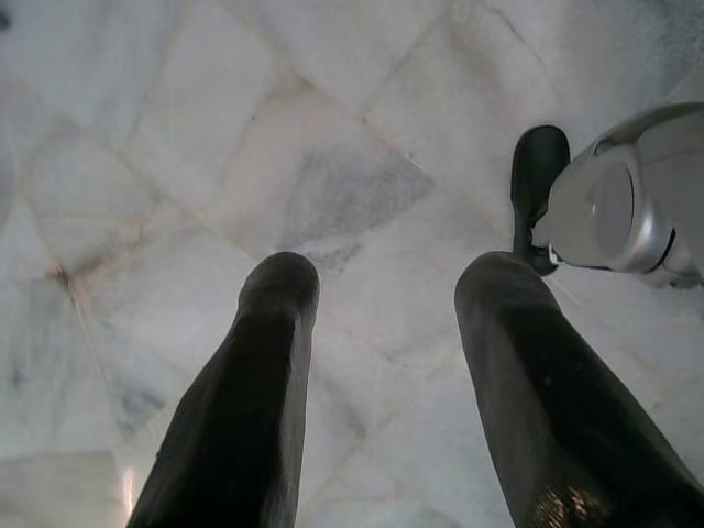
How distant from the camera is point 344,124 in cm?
55.5

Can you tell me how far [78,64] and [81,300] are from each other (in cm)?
34.0

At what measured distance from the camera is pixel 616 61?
50.4cm

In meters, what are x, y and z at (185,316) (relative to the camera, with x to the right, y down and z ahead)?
(-0.246, 0.073, 0.651)

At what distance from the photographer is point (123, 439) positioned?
73.0 centimetres

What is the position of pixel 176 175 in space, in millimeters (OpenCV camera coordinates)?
(-239, -126, 599)

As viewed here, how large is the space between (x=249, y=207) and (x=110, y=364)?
0.352 m

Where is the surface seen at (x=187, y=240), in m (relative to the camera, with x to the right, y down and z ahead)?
(-0.232, -0.038, 0.622)

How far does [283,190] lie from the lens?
0.585 m

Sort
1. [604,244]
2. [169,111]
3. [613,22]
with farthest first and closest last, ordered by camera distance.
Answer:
[169,111]
[613,22]
[604,244]

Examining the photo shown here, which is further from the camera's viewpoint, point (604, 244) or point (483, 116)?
point (483, 116)

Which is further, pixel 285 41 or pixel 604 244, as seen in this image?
pixel 285 41

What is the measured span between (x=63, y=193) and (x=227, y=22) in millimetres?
340

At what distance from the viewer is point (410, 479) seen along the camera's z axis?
663 mm

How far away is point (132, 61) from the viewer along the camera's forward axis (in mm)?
564

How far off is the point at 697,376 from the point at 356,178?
536mm

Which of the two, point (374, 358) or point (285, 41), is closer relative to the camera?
point (285, 41)

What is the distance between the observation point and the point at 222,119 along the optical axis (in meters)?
0.571

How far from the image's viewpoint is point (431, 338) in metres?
0.613

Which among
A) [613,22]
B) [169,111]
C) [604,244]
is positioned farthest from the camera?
[169,111]

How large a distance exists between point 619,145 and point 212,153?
0.485m

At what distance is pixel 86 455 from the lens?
756 mm

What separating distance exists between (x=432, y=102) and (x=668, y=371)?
1.586ft
